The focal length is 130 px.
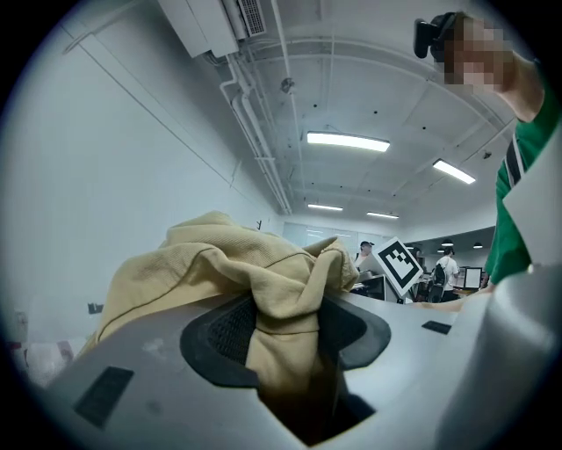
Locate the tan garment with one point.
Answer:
(233,264)

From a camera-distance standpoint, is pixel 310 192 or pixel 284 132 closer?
pixel 284 132

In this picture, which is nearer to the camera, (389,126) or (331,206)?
(389,126)

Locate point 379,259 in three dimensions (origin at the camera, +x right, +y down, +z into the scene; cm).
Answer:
(11.9, 4.4, 14.2)

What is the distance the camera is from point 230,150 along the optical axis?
2.016 meters

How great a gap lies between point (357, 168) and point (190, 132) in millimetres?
3803

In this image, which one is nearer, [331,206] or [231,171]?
[231,171]

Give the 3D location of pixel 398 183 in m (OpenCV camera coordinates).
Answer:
(3.519, -1.261, 3.251)

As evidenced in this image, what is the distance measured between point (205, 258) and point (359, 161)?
12.717 feet

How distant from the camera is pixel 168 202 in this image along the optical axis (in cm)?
111.4

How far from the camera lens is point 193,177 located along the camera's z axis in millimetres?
1401

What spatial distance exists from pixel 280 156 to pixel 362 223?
4.279m

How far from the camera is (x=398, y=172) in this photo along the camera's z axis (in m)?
2.854

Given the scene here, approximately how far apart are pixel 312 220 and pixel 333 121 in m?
3.903

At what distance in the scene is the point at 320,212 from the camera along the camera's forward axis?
553.3 cm

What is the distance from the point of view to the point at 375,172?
3.193 meters

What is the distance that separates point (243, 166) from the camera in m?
2.514

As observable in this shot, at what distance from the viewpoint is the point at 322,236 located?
531.4cm
